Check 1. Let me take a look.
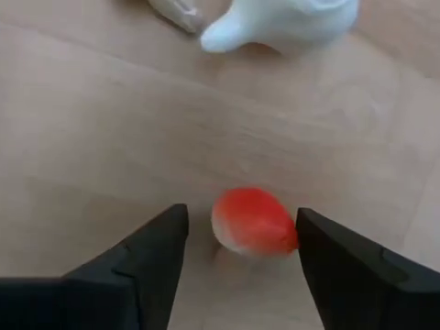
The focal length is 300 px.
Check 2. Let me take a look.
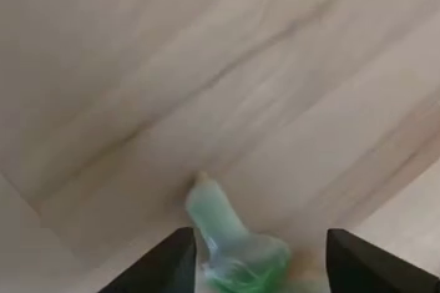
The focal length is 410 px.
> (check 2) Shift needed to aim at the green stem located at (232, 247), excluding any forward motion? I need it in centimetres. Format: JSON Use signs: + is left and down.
{"left_cm": 0.7, "down_cm": 0.9}
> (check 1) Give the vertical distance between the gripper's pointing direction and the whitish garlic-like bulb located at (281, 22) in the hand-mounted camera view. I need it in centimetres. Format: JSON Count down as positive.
{"down_cm": -6.4}
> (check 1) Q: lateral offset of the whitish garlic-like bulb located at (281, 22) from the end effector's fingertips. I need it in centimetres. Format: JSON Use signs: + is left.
{"left_cm": -0.7}
